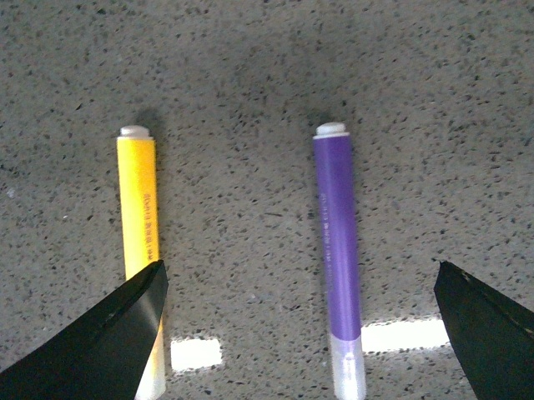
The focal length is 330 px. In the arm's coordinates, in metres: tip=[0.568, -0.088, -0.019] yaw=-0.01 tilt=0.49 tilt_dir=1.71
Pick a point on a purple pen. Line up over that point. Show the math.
Purple pen: pixel (337, 249)
Going straight down, the gripper lands at: (293, 246)
Offset right in the image ~ 0.019 m
Offset up in the image ~ 0.000 m
Image right, in the arm's axes = (cos(yaw), sin(yaw)) = (cos(-0.01), sin(-0.01)) = (1.000, -0.010)
Image up, in the arm's axes = (-sin(yaw), cos(yaw)) = (0.010, 1.000)
Move = offset right * image right + offset up * image up = 0.019 * (1.000, -0.010) + 0.000 * (0.010, 1.000) = (0.019, 0.000) m
New position = tip + move = (0.568, -0.088) + (0.019, 0.000) = (0.587, -0.088) m
Distance to move = sqrt(0.019**2 + 0.000**2) = 0.019 m
Already lined up (within 0.02 m)? 0.019 < 0.02, so yes
